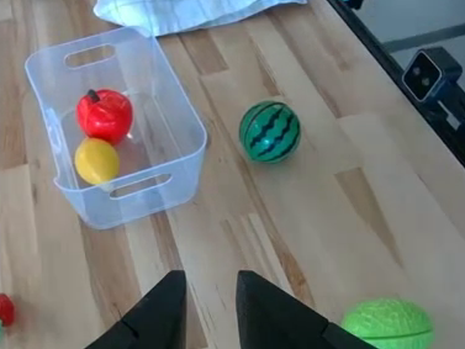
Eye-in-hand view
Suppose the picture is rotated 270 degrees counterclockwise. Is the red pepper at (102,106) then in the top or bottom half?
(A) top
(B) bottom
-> A
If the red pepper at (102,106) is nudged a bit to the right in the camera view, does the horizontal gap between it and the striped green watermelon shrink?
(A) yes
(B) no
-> A
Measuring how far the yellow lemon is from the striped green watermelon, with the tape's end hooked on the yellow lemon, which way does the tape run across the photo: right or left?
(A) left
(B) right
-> B
